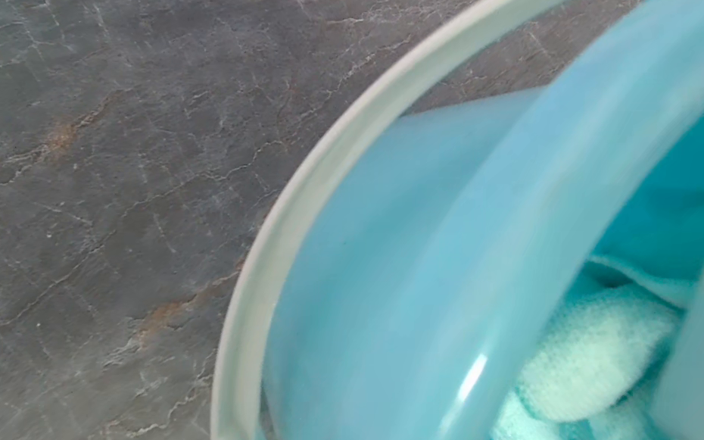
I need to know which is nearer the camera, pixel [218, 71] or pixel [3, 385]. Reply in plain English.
From the camera's viewpoint, the closer of pixel [218, 71] and pixel [3, 385] is pixel [3, 385].
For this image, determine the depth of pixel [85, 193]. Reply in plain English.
Pixel [85, 193] is at a depth of 258 mm.
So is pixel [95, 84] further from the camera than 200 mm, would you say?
Yes.
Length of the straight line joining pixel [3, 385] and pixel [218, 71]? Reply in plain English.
The distance from pixel [3, 385] to pixel [218, 71] is 180 mm.
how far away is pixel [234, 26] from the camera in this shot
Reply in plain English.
Pixel [234, 26] has a depth from the camera of 296 mm.
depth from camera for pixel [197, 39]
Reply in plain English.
Pixel [197, 39] has a depth from the camera of 289 mm.
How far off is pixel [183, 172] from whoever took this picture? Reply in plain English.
In this image, the depth of pixel [183, 172] is roughly 273 mm.
